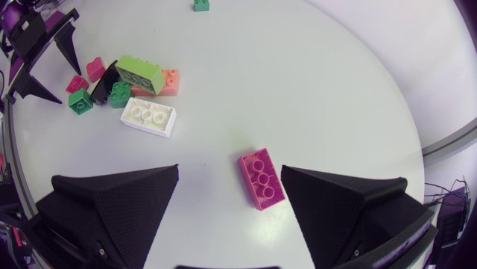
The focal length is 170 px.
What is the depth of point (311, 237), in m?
0.068
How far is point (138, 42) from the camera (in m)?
0.245
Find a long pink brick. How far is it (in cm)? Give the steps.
Pixel: (261, 178)
Edge pixels: (246, 185), (276, 173)
Size in the image = sqrt((276 - 246)^2 + (185 - 173)^2) = 32 px
Real size ≈ 3.5 cm
Distance = focal length * real size / size in the image = 170 * 3.5 / 32 = 18.6 cm
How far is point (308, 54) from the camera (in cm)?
29.8
